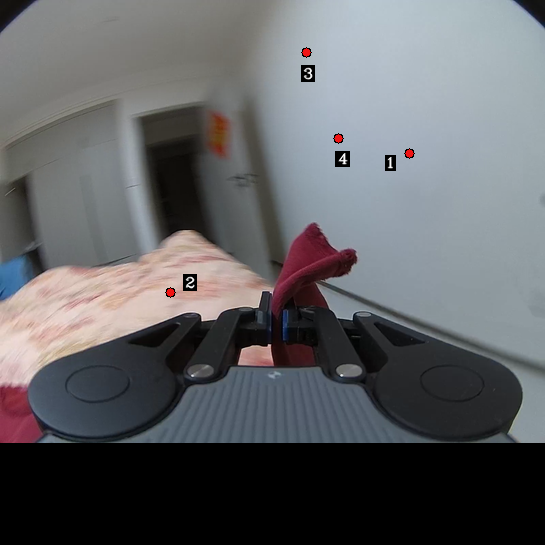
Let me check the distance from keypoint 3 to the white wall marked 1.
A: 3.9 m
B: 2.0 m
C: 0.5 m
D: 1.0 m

D

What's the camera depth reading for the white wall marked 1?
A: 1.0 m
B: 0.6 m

A

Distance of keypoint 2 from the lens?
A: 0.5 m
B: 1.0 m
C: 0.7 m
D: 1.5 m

A

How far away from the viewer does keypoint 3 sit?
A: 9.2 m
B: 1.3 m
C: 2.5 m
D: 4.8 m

B

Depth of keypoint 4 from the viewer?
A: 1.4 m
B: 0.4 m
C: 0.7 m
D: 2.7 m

A

